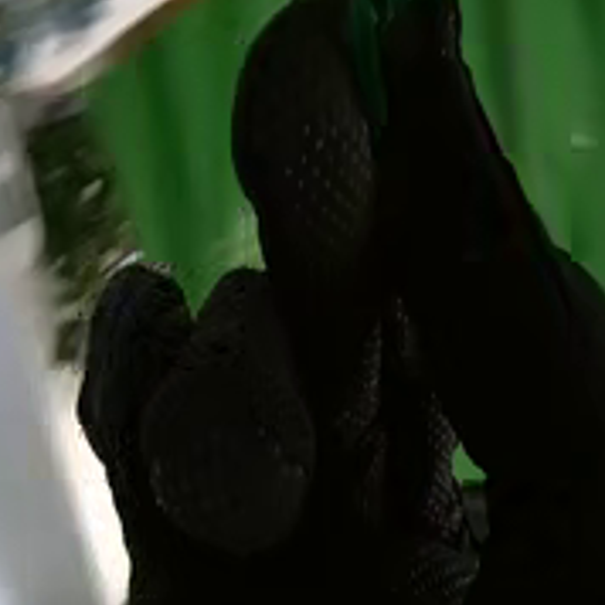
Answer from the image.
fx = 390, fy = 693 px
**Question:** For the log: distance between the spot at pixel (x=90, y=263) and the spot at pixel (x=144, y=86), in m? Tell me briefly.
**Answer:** The distance is about 1.71 metres.

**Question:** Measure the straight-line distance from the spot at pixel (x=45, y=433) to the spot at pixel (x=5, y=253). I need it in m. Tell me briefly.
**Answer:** 0.75 metres or so.

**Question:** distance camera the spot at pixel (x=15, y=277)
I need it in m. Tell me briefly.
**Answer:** The camera is 2.60 metres from the spot at pixel (x=15, y=277).

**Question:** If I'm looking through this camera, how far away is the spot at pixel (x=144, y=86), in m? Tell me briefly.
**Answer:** It's about 1.40 metres away.

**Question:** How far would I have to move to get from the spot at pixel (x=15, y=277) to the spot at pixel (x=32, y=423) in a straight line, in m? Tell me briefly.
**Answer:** Straight line: 0.60 metres.

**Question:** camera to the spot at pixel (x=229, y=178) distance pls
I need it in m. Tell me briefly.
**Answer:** About 1.43 metres.

